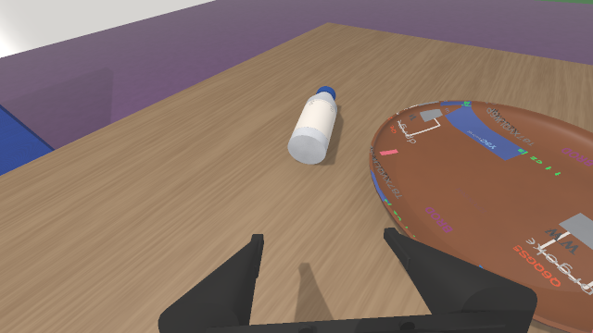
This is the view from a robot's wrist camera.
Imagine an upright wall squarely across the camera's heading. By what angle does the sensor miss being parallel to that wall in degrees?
48
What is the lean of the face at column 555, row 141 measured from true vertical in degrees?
69
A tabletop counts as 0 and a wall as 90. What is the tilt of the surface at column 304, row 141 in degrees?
90
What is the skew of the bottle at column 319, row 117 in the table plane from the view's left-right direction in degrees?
74
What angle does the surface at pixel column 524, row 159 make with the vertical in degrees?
90
